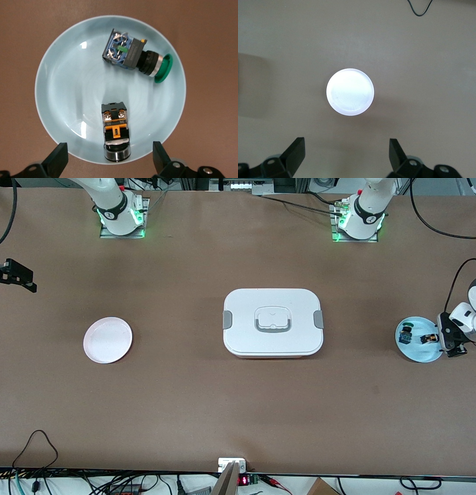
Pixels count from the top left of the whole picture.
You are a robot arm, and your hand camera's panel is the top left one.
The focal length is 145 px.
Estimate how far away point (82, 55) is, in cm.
18.0
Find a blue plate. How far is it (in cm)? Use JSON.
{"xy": [59, 92], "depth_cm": 18.2}
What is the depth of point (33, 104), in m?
0.183
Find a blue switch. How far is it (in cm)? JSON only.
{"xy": [136, 55], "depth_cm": 16.1}
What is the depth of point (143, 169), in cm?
22.0
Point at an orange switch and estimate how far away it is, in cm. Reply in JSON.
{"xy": [115, 135], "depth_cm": 16.4}
